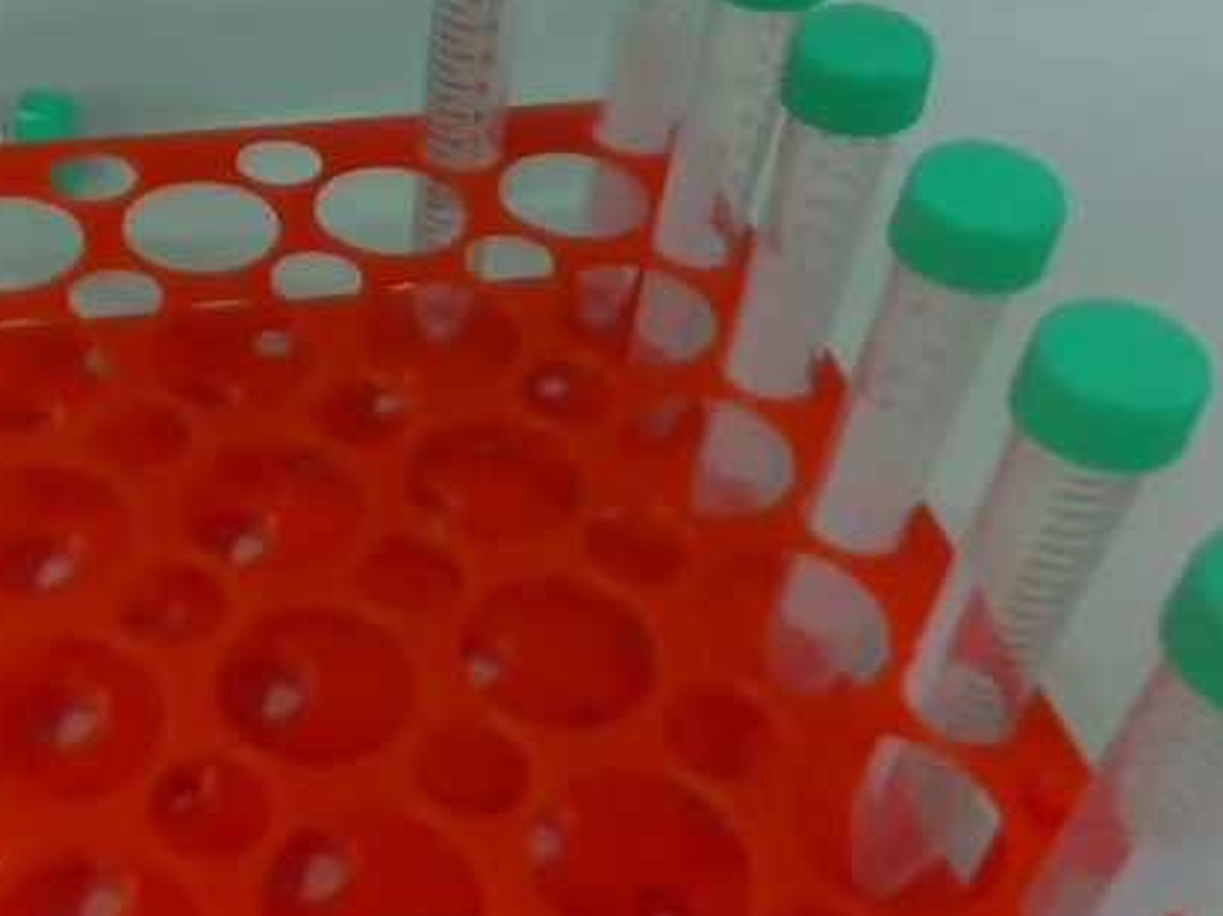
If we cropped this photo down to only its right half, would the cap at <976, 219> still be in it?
yes
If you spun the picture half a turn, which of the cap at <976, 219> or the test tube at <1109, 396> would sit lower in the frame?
the cap
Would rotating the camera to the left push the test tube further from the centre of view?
yes
